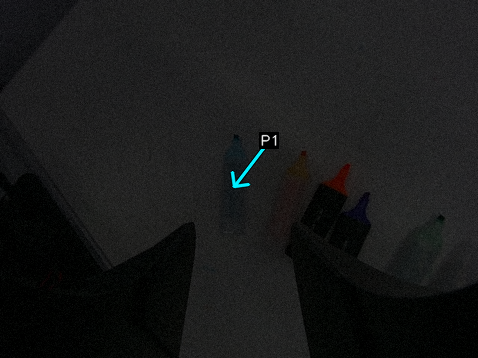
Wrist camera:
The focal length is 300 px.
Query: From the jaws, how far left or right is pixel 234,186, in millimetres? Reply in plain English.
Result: Estimate: 10 mm left.
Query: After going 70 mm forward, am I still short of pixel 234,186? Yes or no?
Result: yes
